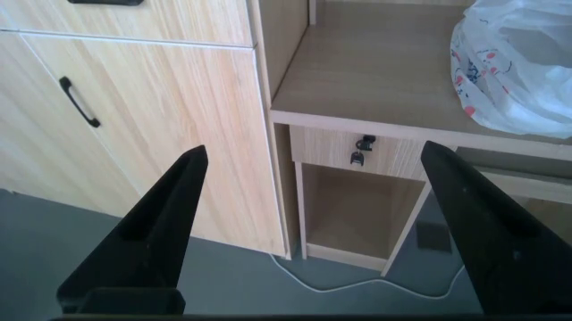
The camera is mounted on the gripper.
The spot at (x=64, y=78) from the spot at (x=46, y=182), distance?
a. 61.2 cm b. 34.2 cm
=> a.
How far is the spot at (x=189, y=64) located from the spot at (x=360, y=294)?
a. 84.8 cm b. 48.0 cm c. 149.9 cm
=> a.
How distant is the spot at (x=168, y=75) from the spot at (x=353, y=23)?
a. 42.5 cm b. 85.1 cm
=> a.
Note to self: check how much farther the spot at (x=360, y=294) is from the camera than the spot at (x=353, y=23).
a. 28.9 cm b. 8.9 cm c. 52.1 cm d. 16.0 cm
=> a.
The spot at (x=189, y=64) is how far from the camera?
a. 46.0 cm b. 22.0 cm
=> a.
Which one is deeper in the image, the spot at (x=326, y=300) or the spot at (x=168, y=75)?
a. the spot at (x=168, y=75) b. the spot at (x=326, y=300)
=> b.
